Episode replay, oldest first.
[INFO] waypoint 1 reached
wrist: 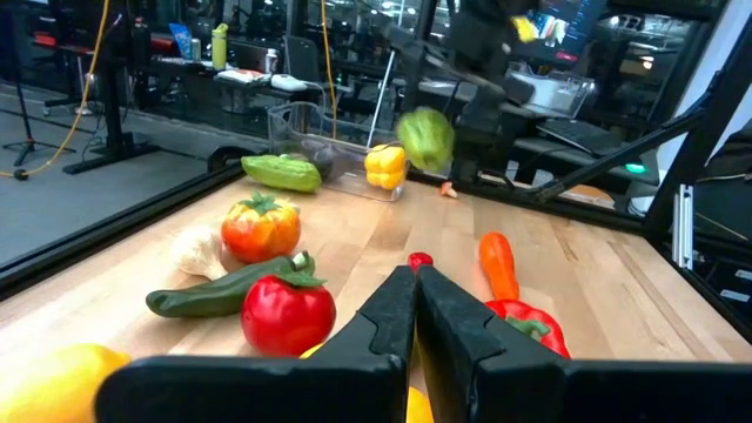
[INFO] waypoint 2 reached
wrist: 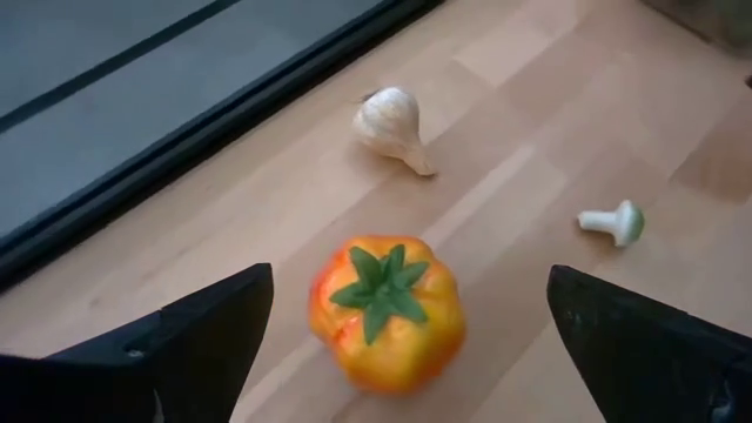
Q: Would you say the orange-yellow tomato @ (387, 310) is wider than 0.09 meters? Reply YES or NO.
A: NO.
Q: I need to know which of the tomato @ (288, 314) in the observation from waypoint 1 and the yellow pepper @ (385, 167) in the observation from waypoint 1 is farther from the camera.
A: The yellow pepper.
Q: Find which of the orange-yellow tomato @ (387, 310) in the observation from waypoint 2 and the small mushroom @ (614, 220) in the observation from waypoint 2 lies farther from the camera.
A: The small mushroom.
